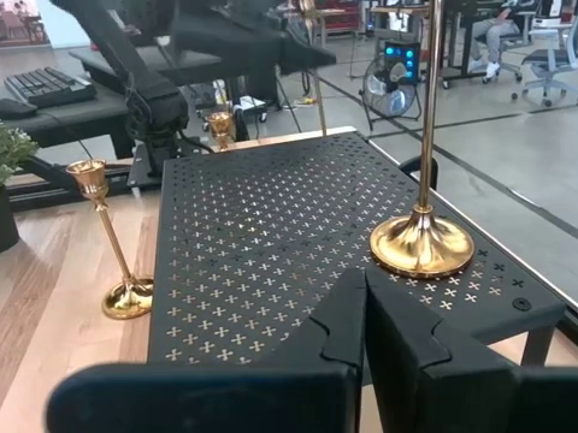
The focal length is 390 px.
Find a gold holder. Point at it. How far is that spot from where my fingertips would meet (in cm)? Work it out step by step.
Where the fingertips would meet: pixel (364, 285), depth ~ 10.9 cm
Gold holder: pixel (127, 304), depth ~ 42.1 cm
Forward = object depth - fingertip depth = 42.1 - 10.9 = 31.2 cm
Right of the fingertips ~ -22.7 cm
Down from the fingertips ~ 7.5 cm
Total distance = sqrt(forward**2 + right**2 + down**2) = sqrt(31.2**2 + (-22.7)**2 + 7.5**2) = 39.3 cm
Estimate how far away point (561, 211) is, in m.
2.098
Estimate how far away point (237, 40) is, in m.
0.480
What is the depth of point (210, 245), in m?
0.279
